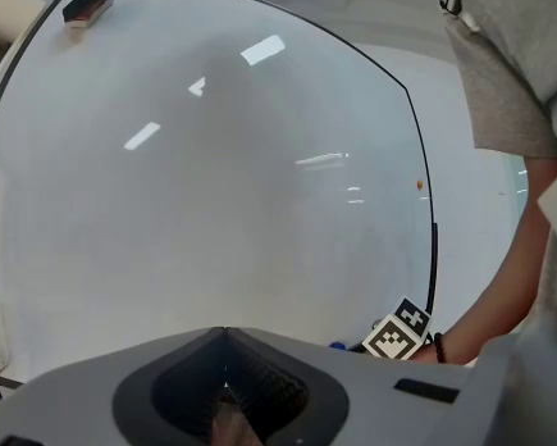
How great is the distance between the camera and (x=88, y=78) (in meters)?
0.167

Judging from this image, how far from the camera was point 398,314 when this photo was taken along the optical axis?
26.8 centimetres

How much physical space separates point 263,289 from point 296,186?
0.593 feet

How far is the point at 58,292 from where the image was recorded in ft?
0.454

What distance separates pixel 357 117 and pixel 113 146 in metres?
0.527

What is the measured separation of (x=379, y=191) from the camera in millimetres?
471

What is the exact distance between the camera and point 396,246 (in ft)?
1.660

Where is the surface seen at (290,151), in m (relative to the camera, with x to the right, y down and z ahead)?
(0.023, -0.125, 0.338)

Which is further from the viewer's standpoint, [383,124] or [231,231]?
[383,124]

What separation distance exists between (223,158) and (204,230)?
0.369 ft

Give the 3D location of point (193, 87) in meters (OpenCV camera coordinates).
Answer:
(-0.125, -0.223, 0.256)

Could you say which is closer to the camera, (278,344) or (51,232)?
(278,344)

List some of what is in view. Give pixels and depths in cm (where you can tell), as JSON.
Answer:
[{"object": "whole whiteboard", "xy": [192, 162], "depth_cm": 25.0}, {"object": "eraser", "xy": [86, 4]}]

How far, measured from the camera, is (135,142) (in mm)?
208

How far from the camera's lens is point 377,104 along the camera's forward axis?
1.740 feet

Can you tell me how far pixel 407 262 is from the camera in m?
0.548

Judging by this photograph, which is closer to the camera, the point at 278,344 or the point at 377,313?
the point at 278,344

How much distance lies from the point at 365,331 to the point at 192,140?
55.1 cm
